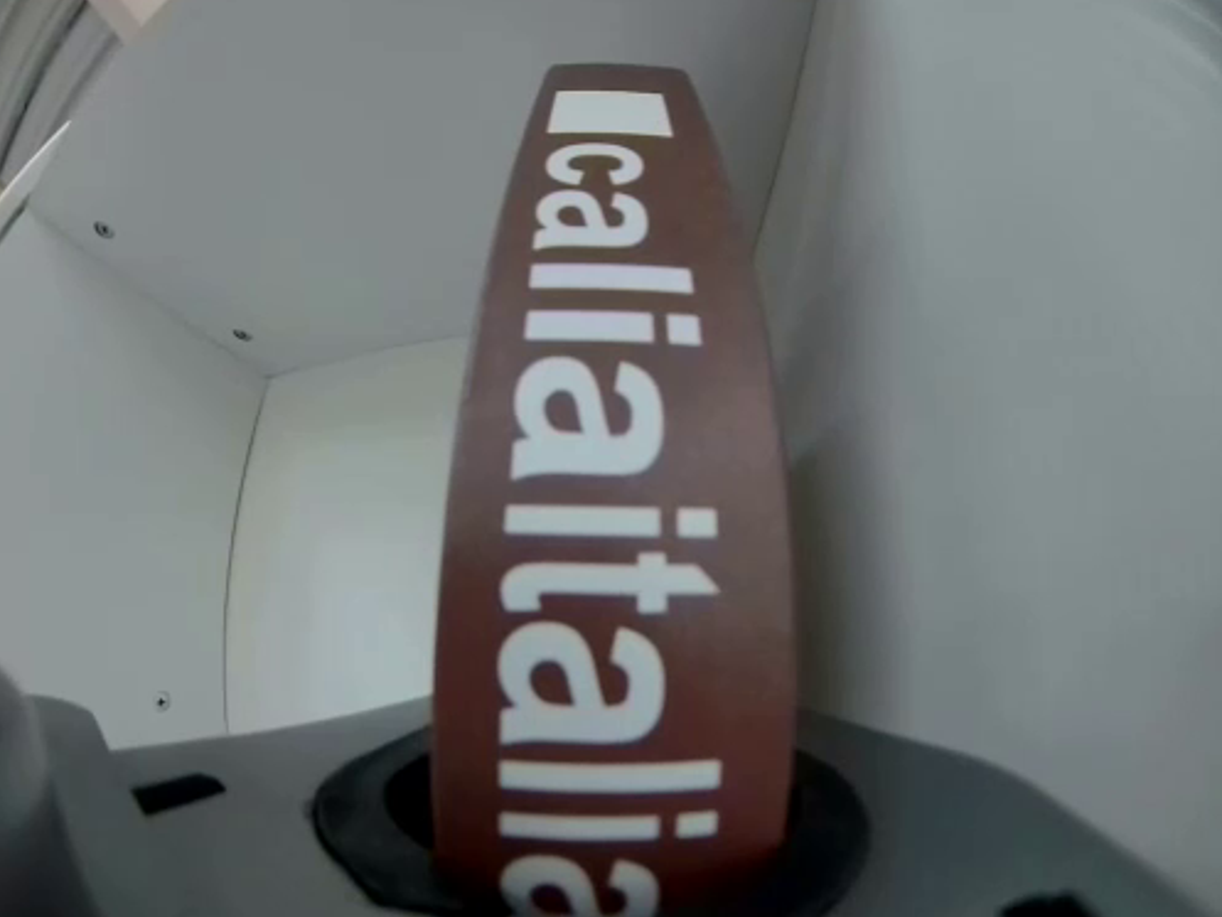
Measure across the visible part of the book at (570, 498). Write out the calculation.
Actual size ≈ 5.4 cm
Endpoints: (449, 493), (785, 508)
Size in the image = √((785 - 449)² + (508 - 493)²) = 336 px
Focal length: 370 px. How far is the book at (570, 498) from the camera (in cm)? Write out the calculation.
Distance from the camera = focal length × actual size / size in the image = 370 × 5.4 / 336 = 5.9 cm
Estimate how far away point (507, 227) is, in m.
0.07
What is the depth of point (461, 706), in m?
0.05
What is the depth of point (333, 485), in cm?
21.0
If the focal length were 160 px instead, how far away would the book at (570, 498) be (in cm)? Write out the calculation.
Distance from the camera = focal length × actual size / size in the image = 160 × 5.4 / 336 = 2.6 cm
